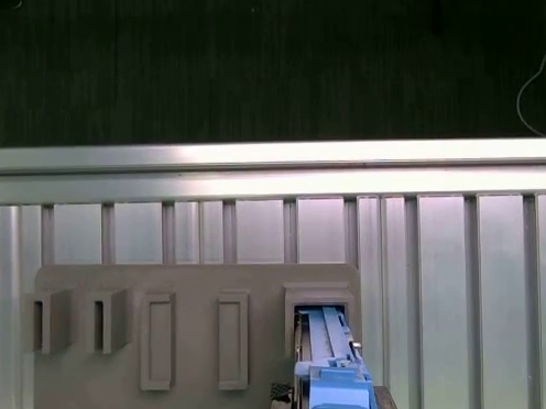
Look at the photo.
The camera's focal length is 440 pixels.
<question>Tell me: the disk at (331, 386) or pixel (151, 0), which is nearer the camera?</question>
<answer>The disk at (331, 386).</answer>
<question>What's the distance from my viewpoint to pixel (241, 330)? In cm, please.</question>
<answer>Around 26.6 cm.</answer>
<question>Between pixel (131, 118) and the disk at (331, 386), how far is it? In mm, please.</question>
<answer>Around 1121 mm.</answer>
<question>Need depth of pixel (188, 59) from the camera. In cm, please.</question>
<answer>Around 114.4 cm.</answer>
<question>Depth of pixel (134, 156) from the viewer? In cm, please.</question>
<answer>Around 29.0 cm.</answer>
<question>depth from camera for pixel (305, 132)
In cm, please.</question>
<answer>Around 112.1 cm.</answer>
